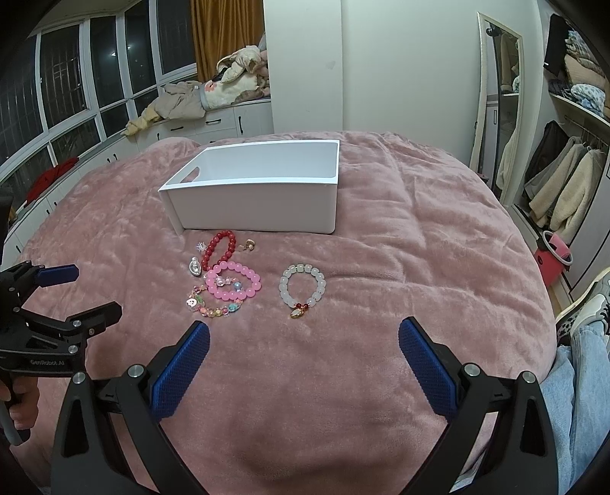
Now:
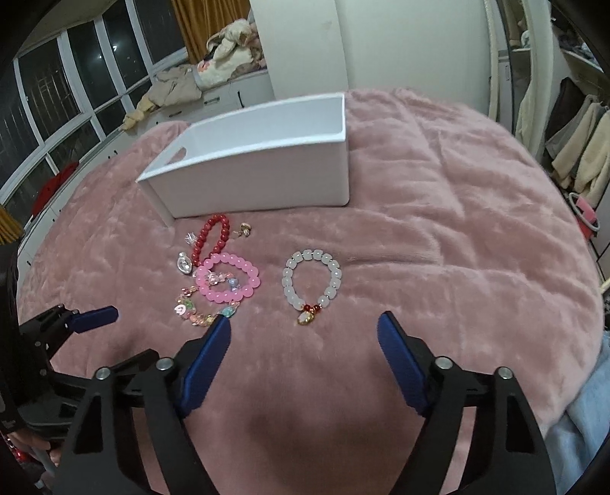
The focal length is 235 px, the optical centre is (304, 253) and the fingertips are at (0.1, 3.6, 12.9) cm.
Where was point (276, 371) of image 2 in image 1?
[274, 350]
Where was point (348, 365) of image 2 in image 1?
[329, 346]
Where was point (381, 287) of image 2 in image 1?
[355, 294]
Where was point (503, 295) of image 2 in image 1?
[453, 304]
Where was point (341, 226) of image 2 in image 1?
[327, 249]
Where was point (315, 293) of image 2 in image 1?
[304, 296]
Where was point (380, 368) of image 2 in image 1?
[352, 349]
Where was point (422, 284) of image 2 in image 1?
[387, 294]
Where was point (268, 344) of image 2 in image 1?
[267, 331]
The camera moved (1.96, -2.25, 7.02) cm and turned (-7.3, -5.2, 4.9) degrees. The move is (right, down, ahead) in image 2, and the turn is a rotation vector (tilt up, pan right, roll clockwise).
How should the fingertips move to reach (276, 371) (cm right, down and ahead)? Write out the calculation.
In image 1: (274, 350)
Lens distortion: small
Corrected for the turn = (274, 350) rotated by (7.3, 5.2, -4.9) degrees = (303, 317)
Shift in y = 317 - 371 = -54 px
Pixels from centre = 317 - 253 = 64 px
Depth = (focal length × move down - pixels from centre × move ahead) / shift = (235 × (-2.25) - 64 × 7.02) / (-54) = (-528.75 - 449.28) / (-54) = -978.03 / (-54) = 18.1 cm
Right of the camera ≈ -2.4 cm
Down from the camera ≈ 10.0 cm
From the fingertips = (right, down, depth) - fingertips = (-2.4, 10.0, 18.1) - (0.1, 3.6, 12.9) = (-2.5, 6.4, 5.2) cm
If I closed now, would that point be between the fingertips? no
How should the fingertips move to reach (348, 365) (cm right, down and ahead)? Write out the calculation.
In image 1: (329, 346)
Lens distortion: too large to triangulate
Depth ≈ 16.3 cm
Right of the camera ≈ 3.3 cm
Down from the camera ≈ 8.6 cm
From the fingertips = (right, down, depth) - fingertips = (3.3, 8.6, 16.3) - (0.1, 3.6, 12.9) = (3.2, 5.0, 3.4) cm
If I closed now, would that point be between the fingertips? no
